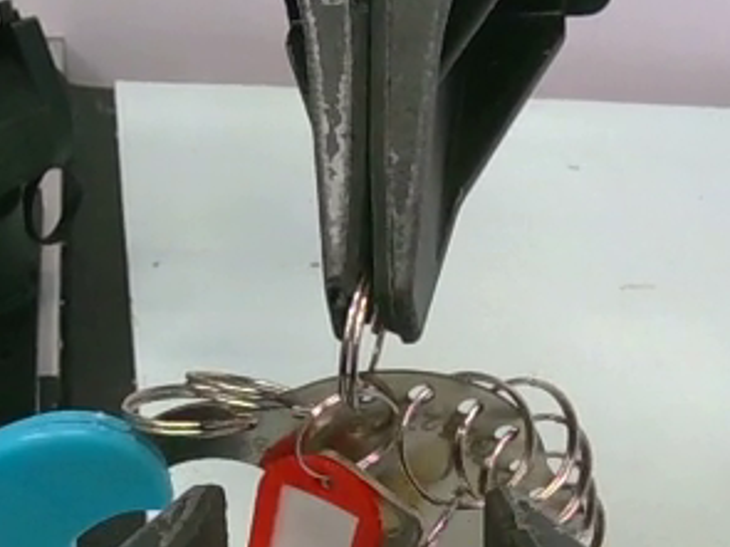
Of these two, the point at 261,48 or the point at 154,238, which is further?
the point at 261,48

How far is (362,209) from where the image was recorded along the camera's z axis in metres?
0.14

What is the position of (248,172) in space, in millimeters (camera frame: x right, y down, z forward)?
(-78, -66, 662)

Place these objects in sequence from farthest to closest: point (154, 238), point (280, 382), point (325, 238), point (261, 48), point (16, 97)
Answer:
point (261, 48) → point (154, 238) → point (280, 382) → point (16, 97) → point (325, 238)

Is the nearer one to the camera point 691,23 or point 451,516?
point 451,516

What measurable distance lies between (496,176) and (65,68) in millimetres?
341

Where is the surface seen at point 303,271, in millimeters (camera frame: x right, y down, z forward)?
(-37, 0, 584)

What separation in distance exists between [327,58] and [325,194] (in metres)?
0.02

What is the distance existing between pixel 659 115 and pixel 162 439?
2.451 feet

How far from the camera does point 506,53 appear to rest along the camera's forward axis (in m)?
0.18

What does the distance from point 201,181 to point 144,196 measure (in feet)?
0.14

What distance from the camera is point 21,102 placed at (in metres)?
0.43

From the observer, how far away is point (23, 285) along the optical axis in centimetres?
49.6

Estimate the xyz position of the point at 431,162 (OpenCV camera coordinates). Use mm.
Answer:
(10, -16, 149)

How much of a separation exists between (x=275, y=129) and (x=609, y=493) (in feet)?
1.21

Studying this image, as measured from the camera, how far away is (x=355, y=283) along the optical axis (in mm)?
142

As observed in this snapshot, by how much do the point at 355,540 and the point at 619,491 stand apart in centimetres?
35.8

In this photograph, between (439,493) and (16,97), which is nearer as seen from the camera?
(439,493)

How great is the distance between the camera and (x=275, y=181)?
658mm

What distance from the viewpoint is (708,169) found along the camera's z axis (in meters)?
0.77

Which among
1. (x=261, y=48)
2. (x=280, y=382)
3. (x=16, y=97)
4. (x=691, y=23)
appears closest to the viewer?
(x=16, y=97)

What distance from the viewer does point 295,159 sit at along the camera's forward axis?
0.68 metres

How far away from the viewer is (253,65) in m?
0.81
